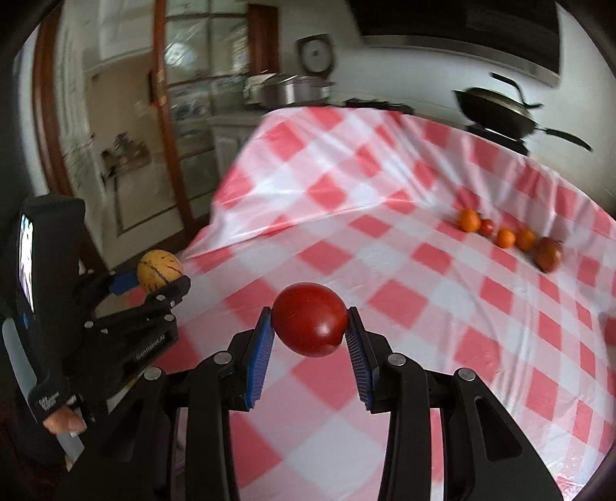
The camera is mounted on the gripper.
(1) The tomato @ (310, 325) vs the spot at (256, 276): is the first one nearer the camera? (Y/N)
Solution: Y
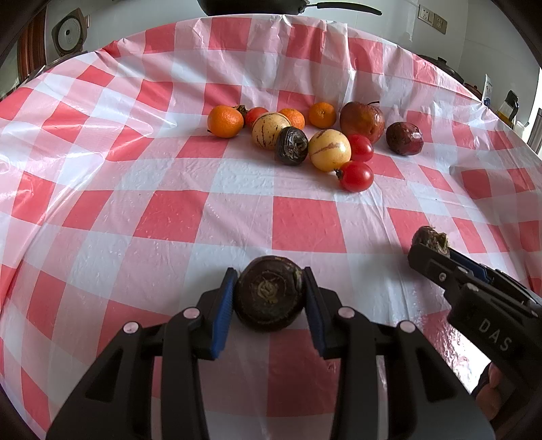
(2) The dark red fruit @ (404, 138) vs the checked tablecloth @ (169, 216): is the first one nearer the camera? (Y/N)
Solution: N
